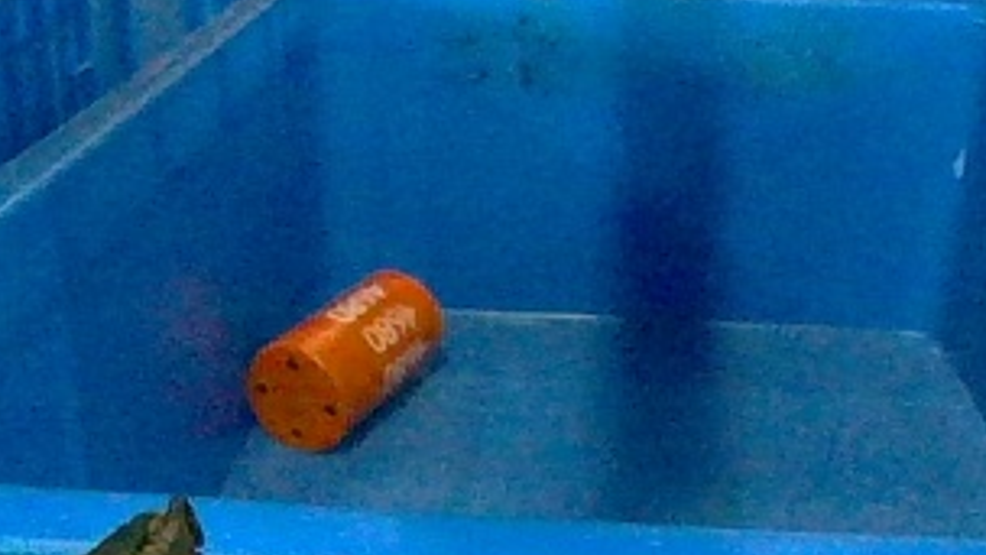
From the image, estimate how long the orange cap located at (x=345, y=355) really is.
3.6 inches
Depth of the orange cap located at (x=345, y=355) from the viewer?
19.6 inches
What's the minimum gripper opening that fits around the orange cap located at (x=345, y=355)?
1.8 inches
